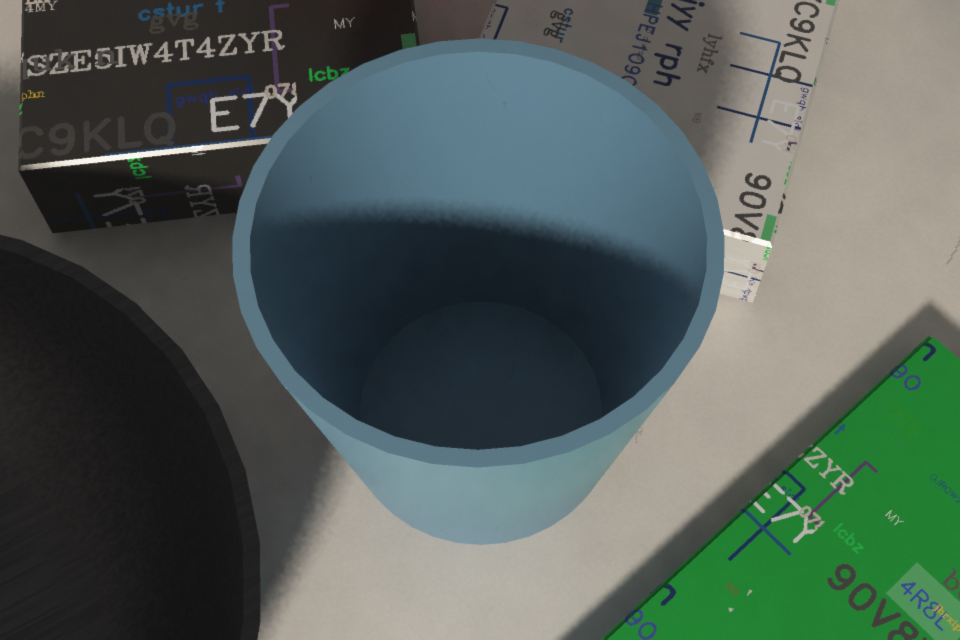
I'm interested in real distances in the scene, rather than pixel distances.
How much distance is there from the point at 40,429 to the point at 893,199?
202mm

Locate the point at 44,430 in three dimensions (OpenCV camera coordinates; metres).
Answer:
(-0.092, 0.023, 0.299)

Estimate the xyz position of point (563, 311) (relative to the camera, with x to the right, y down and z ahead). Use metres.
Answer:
(0.018, -0.002, 0.314)

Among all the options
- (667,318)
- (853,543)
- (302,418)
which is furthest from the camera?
(302,418)

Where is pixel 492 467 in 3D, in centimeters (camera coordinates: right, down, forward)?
(0.2, 2.3, 22.5)

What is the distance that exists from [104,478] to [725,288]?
143 millimetres

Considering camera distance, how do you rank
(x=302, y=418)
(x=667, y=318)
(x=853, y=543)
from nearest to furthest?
(x=667, y=318) < (x=853, y=543) < (x=302, y=418)

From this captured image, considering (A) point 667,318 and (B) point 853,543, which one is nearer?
(A) point 667,318

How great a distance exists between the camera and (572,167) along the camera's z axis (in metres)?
0.28

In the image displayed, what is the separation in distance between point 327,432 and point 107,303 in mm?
62

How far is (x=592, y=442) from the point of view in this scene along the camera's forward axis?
0.23 m

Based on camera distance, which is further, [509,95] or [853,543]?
[853,543]

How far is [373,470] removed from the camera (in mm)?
250

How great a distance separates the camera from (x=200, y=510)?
10.84 inches

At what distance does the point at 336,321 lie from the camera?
29.1 centimetres

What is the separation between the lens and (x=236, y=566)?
10.18 inches

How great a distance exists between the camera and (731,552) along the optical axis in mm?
289

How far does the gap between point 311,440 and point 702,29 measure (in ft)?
0.42

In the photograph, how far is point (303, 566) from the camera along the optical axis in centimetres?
29.9

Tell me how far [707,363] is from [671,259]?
6.3cm

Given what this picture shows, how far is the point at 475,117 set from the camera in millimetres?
274

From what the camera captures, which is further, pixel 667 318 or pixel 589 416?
pixel 589 416

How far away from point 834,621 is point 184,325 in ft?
0.51
